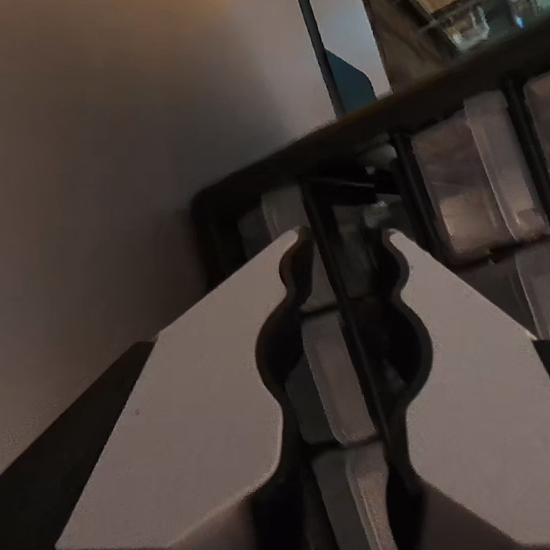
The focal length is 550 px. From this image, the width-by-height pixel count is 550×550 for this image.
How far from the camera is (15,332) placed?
0.191 meters

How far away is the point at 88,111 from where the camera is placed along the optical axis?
0.246 m

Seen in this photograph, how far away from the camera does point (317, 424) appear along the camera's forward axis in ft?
0.819

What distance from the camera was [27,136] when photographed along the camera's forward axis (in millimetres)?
219

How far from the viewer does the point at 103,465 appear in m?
0.077

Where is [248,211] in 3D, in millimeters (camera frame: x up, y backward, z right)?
(29, -255, -9)

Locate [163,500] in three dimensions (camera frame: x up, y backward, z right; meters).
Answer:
(-0.028, -0.072, -0.013)

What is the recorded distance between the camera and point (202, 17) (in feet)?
1.123

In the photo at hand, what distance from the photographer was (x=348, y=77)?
51.6 centimetres

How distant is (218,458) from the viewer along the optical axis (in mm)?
76

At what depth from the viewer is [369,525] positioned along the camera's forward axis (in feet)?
0.749
